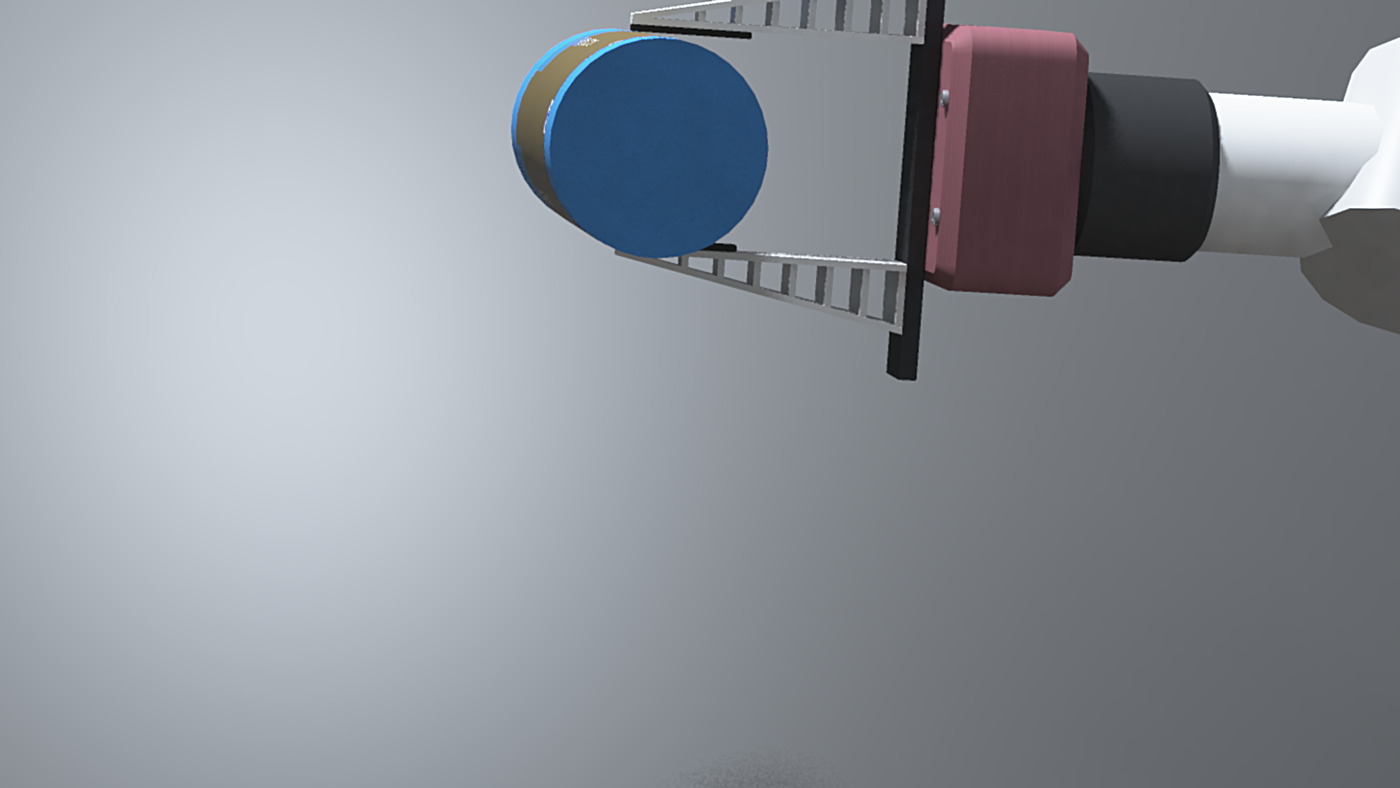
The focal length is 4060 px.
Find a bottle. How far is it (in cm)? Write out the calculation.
Position in the image: (640, 141)
Edges: (591, 235), (688, 42)
Size in pixels = √((688 - 591)² + (235 - 42)²) = 216 px
Real size ≈ 5.8 cm
Distance = focal length × real size / size in pixels = 4060 × 5.8 / 216 = 109.0 cm
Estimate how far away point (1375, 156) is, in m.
1.182
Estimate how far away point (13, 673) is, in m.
1.350
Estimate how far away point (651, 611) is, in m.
1.369
